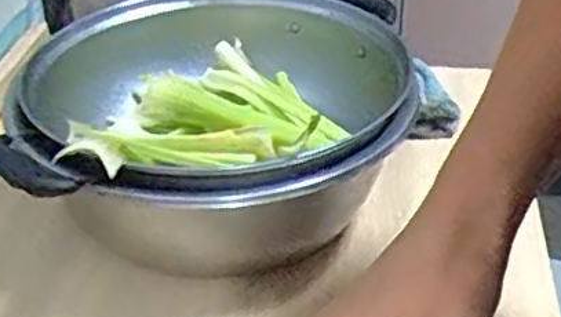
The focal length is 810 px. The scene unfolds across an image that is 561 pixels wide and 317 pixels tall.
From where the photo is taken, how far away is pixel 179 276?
55.5cm

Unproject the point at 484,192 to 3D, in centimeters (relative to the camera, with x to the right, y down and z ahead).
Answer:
(7.8, 1.3, 31.2)

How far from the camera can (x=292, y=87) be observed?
673 mm

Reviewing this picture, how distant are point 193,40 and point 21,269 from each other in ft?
0.789

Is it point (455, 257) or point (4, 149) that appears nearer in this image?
point (455, 257)

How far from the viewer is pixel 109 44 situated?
65.4 centimetres

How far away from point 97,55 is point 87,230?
0.481ft

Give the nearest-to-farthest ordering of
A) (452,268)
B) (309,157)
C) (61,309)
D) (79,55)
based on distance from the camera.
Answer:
(452,268), (309,157), (61,309), (79,55)

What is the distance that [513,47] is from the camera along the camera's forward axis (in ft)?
1.167

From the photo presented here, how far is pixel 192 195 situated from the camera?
0.475 m

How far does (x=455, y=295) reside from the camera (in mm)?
295

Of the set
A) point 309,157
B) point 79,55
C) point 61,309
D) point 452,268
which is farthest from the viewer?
point 79,55

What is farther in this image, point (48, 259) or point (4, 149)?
point (48, 259)

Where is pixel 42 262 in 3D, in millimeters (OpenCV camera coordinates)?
(-168, 74, 573)

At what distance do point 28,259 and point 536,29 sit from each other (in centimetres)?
38.7

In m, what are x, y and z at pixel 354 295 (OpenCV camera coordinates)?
(0.028, 0.051, 0.303)

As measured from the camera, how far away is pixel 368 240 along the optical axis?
0.616 m

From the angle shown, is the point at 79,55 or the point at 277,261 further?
the point at 79,55

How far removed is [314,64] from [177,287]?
0.229m

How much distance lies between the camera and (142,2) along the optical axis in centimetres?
67.8

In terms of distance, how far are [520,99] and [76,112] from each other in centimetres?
39.0

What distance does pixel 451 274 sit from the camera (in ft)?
0.980

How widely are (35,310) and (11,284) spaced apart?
30mm
